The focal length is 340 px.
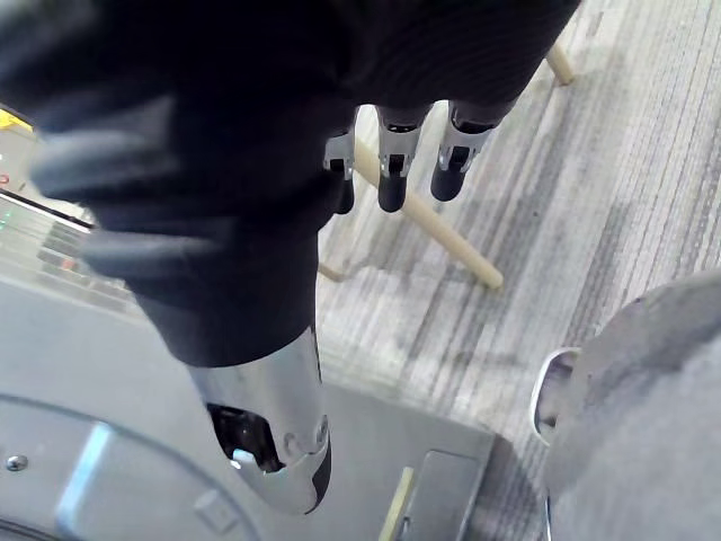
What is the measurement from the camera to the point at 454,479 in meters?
0.36

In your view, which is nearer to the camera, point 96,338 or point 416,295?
point 96,338

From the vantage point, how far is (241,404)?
0.06 meters

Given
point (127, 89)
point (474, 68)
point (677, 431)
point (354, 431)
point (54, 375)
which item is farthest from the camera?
point (354, 431)

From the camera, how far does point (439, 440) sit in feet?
1.13

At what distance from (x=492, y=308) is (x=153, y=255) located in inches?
17.92

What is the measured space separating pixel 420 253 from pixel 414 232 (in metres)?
0.05

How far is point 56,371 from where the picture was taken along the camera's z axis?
0.17m

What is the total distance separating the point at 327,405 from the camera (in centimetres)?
26.2

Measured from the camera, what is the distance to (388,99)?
0.07 meters

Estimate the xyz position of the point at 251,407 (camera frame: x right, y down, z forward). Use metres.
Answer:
(-0.018, 0.023, 0.063)

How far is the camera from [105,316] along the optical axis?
0.588 ft

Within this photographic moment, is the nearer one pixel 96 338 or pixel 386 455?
pixel 96 338

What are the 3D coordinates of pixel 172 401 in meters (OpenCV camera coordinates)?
(-0.103, 0.069, 0.197)

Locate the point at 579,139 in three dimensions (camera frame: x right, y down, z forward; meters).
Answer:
(0.305, -0.192, 0.451)

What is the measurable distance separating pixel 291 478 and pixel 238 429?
0.02 meters

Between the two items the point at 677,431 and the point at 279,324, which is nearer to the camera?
the point at 279,324

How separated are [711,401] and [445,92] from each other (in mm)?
142

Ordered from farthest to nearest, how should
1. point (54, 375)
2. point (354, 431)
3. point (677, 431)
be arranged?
point (354, 431) > point (54, 375) > point (677, 431)

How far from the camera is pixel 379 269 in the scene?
2.156 feet

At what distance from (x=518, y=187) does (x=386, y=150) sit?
0.42 m

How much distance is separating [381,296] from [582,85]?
435mm

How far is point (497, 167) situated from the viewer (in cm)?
54.0
